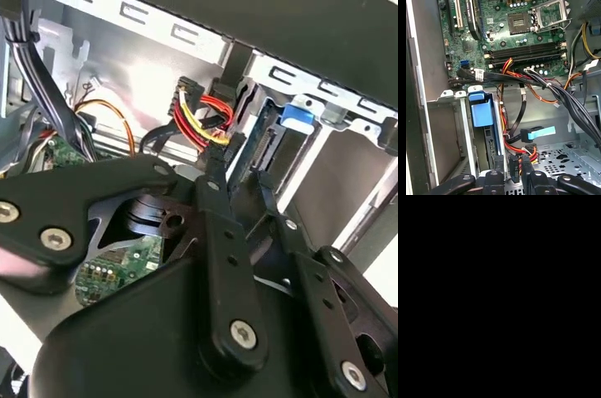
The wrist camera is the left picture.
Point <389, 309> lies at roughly 10.0 centimeters from the camera.
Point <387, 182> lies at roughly 17.8 centimeters from the camera.
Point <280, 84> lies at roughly 14.9 centimeters from the camera.
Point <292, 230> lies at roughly 12.0 centimeters from the camera.
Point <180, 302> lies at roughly 7.3 centimeters from the camera.
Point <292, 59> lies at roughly 14.0 centimeters from the camera.
